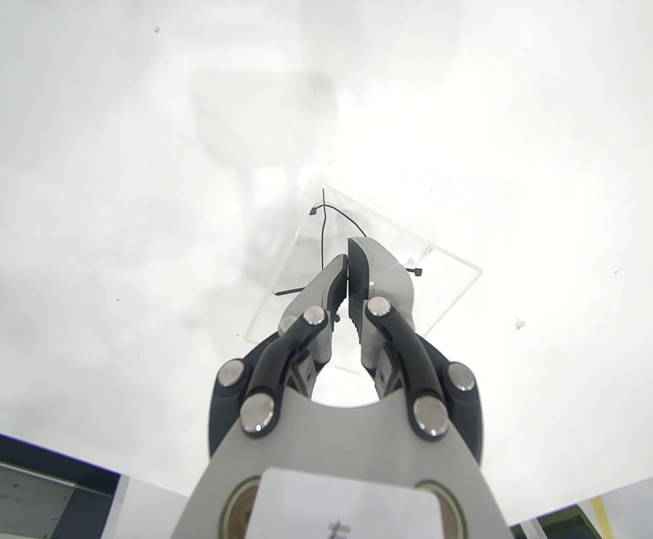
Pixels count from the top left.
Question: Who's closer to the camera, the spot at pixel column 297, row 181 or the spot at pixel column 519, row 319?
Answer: spot at pixel column 297, row 181

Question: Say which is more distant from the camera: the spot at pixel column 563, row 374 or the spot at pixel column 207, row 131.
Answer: spot at pixel column 563, row 374

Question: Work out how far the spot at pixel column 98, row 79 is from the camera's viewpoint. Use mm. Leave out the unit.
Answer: 106

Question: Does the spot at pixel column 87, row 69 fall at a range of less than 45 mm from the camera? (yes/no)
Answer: No

